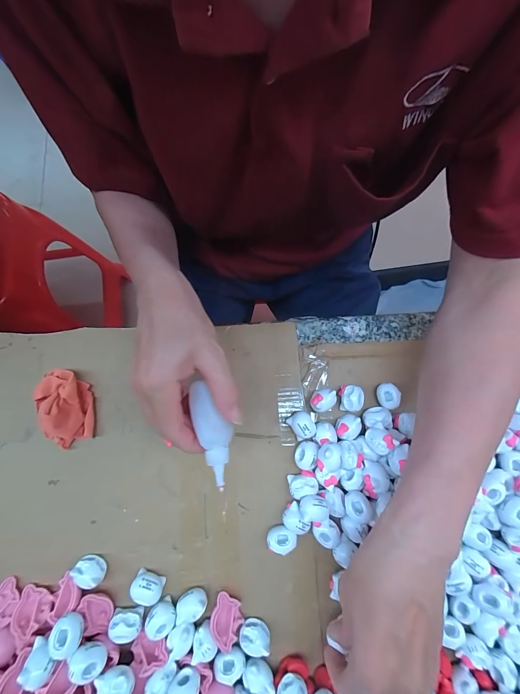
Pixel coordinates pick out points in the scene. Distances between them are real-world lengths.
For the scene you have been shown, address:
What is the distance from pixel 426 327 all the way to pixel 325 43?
0.864 feet

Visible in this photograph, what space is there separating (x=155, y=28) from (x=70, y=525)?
37.4 cm

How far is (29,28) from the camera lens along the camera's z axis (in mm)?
175

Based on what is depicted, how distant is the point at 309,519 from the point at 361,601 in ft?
0.202

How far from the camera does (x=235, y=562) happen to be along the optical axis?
268 millimetres

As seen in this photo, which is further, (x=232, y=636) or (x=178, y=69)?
(x=232, y=636)

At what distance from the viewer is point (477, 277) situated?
9.32 inches

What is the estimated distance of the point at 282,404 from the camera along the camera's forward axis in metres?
0.294

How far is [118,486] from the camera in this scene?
0.278m

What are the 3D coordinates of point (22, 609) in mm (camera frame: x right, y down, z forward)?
(-198, 219, 244)

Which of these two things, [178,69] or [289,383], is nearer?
[178,69]

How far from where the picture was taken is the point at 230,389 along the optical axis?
0.225m

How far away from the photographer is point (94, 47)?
0.185 m

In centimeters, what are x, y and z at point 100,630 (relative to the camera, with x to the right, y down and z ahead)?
(-13.3, 23.7, 24.5)

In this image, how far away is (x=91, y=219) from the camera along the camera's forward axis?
3.941 feet

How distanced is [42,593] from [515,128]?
479mm

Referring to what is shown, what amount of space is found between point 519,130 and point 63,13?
268 mm

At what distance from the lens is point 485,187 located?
190mm

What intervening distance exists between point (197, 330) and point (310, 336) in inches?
5.60

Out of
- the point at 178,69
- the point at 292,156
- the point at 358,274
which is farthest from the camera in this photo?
the point at 358,274

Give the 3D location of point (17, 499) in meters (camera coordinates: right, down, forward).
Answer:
(-0.223, 0.140, 0.270)

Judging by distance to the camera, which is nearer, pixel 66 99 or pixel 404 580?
pixel 404 580

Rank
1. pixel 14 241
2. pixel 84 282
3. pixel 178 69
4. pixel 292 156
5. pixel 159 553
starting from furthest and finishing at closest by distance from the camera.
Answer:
pixel 84 282
pixel 14 241
pixel 159 553
pixel 292 156
pixel 178 69
